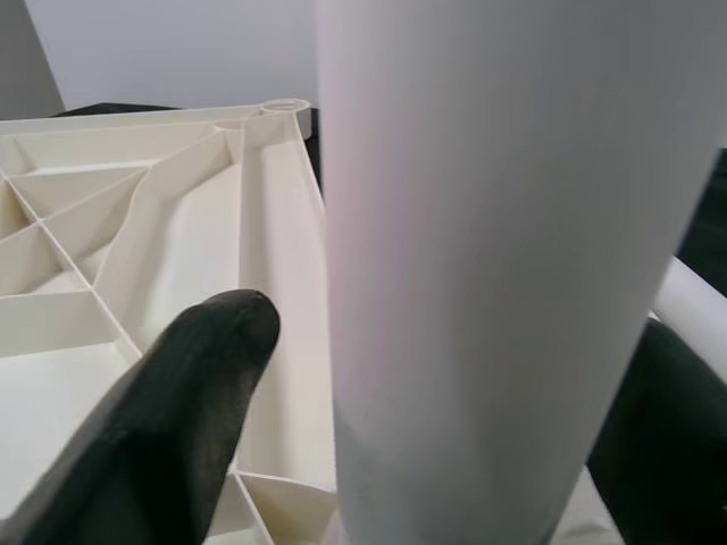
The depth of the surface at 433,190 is 48 mm.
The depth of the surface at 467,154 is 46 mm.
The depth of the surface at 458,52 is 42 mm.
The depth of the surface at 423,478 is 63 mm.
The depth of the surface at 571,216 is 48 mm.
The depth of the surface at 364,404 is 63 mm.
